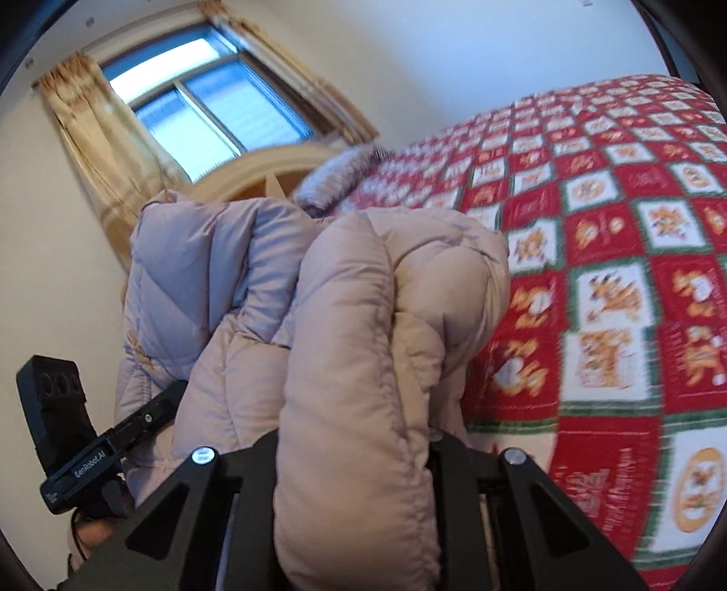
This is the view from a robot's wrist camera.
the spot at (x=276, y=476) camera range (meters) = 0.058
viewer distance to the spot at (x=503, y=96) (meters) = 1.273
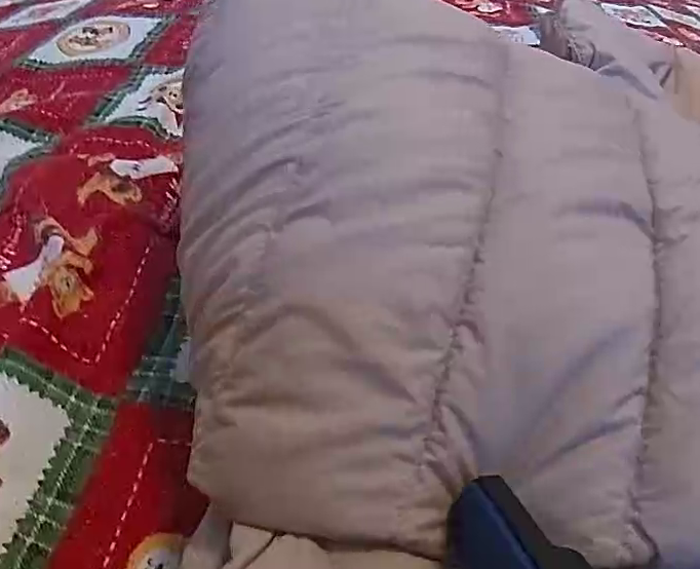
the spot at (x=251, y=202) camera range (meters) = 0.142
viewer distance to the spot at (x=256, y=168) (meters) = 0.145
